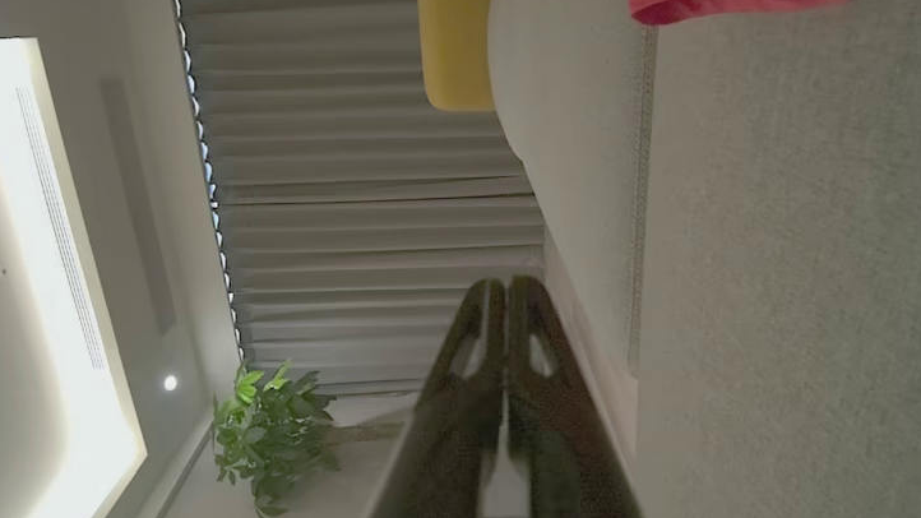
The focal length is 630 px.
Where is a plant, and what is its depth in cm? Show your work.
Pixel: (269, 430)
Opposite edges: (215, 451), (326, 435)
Apparent span = √((326 - 215)² + (451 - 435)²) = 112 px
True span ≈ 59.3 cm
Depth = focal length · true span / apparent span = 630 · 59.3 / 112 = 333.6 cm
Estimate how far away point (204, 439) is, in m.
3.99
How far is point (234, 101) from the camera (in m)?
3.62
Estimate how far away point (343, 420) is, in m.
4.01
